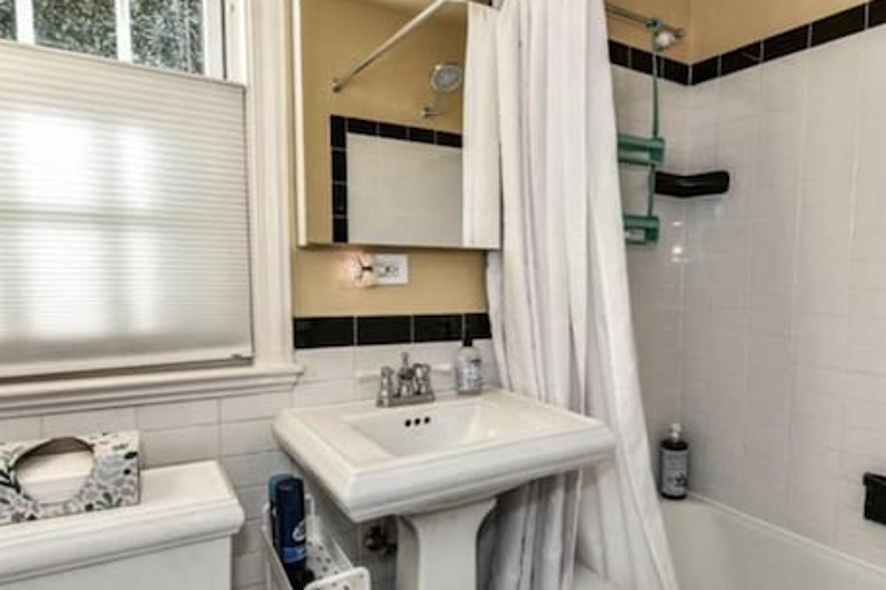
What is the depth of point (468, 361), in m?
1.483
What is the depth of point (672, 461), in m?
1.942
